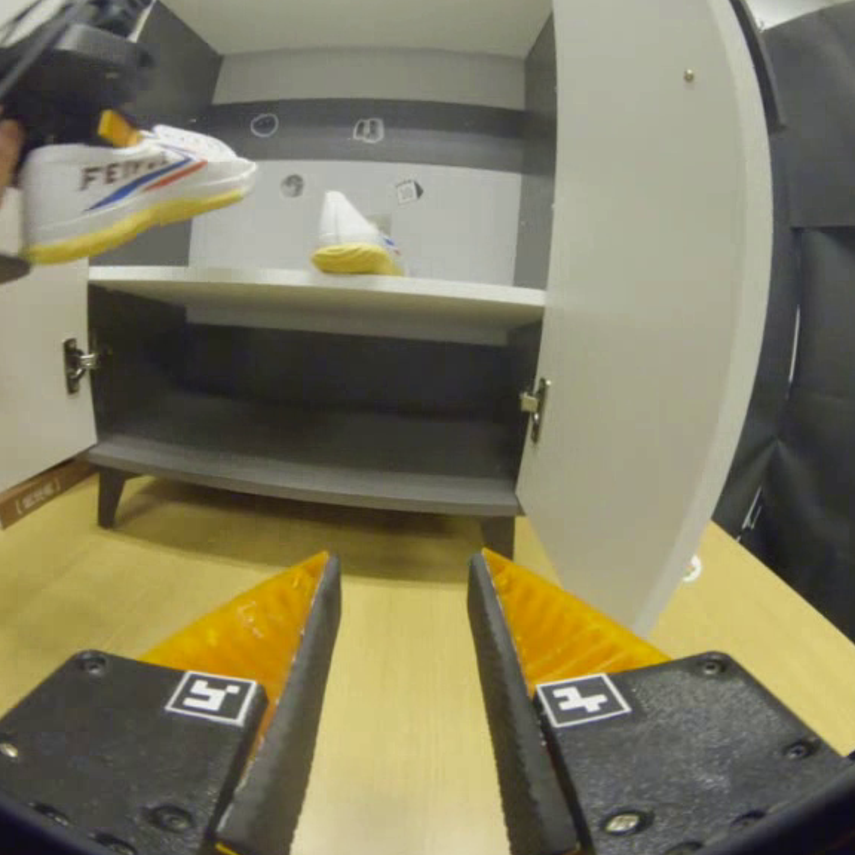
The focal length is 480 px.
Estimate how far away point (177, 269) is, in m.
0.359
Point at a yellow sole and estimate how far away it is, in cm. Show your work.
Location: (342, 257)
Endpoints: (312, 259), (392, 259)
Span in pixels = 392 - 312 = 80 px
Real span: about 5.9 cm
Depth = focal length * real span / span in pixels = 480 * 5.9 / 80 = 35.4 cm
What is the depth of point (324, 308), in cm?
50.3
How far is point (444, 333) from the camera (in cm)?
60.5
